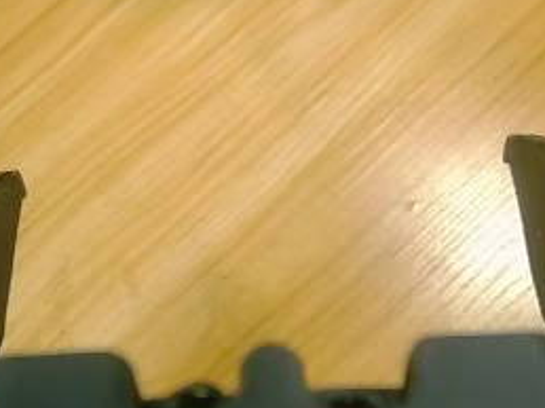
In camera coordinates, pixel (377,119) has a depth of 234mm.
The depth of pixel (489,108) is 237mm.
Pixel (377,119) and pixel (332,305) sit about 71mm from each other.
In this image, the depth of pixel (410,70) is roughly 238mm.
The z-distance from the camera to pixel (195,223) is 224mm.
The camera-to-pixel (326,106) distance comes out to 234mm.
